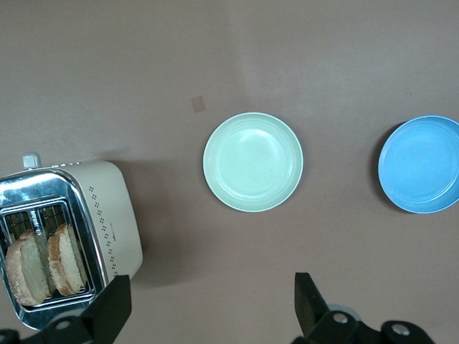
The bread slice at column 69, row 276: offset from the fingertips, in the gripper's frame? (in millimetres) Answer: left by 218 millimetres, then down by 99 millimetres, then forward by 214 millimetres
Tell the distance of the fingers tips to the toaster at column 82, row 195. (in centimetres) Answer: 32.9 centimetres
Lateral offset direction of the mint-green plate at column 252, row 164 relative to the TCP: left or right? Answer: right
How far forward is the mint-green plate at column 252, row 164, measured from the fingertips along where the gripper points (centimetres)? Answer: 41.5 centimetres
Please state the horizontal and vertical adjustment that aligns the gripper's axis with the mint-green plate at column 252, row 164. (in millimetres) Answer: right by 53 millimetres, then up by 48 millimetres
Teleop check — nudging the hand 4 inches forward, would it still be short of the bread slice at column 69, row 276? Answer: yes
